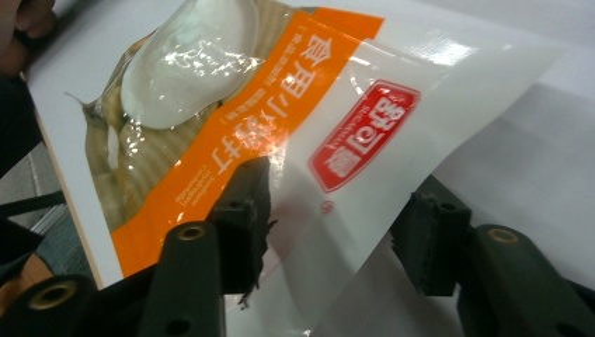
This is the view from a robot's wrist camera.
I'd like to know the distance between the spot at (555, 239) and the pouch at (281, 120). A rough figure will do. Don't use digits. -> Ten centimetres
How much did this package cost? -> I can't tell the price of the package from this photo.
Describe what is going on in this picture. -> A glossy plastic package with an orange band and a red label lies on a white surface. Two dark gripper fingers reach in from the bottom, one on either side of the package's clear whitish end. Part of a person's hand shows at the top left corner.
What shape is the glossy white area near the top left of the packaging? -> It is a smooth, rounded oval.
